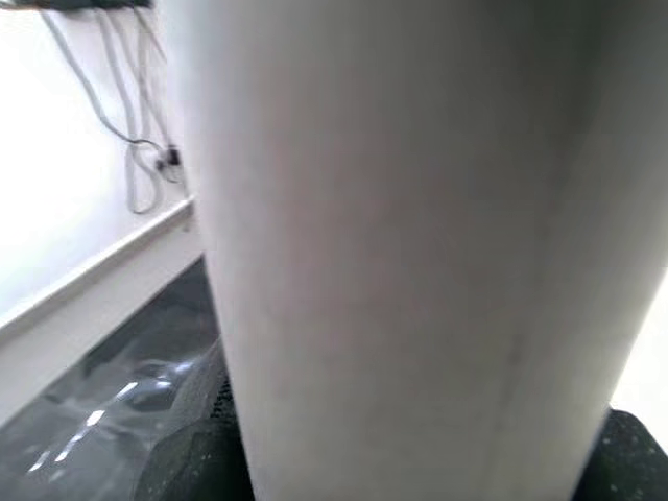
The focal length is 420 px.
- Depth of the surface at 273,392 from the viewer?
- 0.061 m.
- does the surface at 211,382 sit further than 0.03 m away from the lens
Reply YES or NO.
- YES.
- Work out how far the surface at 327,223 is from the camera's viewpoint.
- 0.046 m.
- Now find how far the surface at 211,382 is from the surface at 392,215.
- 0.047 m.
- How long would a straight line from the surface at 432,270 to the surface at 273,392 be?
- 0.031 m.
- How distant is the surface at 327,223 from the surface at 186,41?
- 0.024 m.
